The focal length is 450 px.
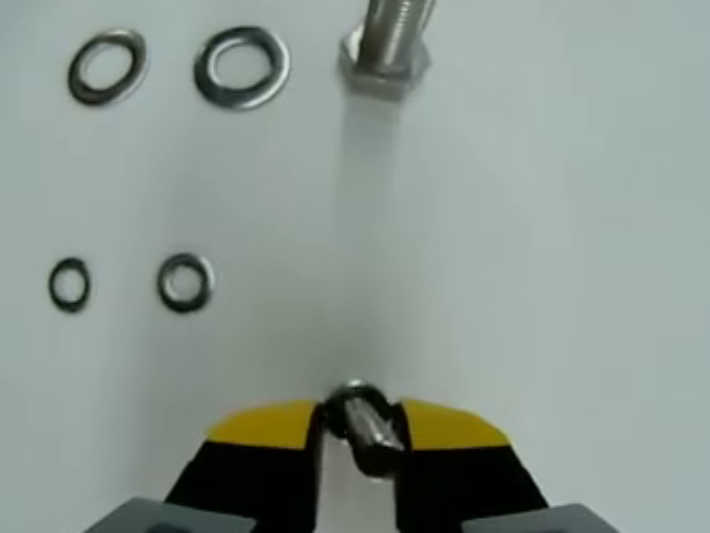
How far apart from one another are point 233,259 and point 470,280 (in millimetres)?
78

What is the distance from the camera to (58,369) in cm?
12.6

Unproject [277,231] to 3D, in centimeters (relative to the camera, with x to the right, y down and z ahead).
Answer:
(-2.5, -1.1, 14.1)

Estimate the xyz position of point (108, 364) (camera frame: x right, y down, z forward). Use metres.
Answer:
(-0.080, 0.035, 0.129)

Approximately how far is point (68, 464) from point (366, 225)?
135 millimetres

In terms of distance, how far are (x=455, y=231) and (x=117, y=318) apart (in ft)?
0.38

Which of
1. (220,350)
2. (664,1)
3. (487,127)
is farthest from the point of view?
(664,1)

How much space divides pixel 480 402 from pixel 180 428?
98 mm

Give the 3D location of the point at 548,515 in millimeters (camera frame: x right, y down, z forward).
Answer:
(32, 42, 61)

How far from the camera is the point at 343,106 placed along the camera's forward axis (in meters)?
0.15

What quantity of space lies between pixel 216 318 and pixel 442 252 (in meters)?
0.08

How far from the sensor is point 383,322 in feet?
0.47

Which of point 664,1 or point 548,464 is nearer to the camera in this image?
point 548,464

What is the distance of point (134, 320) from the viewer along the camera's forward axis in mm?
132

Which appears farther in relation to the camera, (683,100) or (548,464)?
(683,100)

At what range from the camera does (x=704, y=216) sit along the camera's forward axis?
0.17 m

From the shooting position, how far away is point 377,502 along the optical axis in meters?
0.13

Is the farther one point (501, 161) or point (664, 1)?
point (664, 1)

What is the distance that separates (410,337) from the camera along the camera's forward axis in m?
0.14

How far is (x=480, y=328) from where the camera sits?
14.5 centimetres

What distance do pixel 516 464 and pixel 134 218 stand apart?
0.13 m

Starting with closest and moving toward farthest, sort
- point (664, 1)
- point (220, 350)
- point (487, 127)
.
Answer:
point (220, 350), point (487, 127), point (664, 1)

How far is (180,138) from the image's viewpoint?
0.464ft
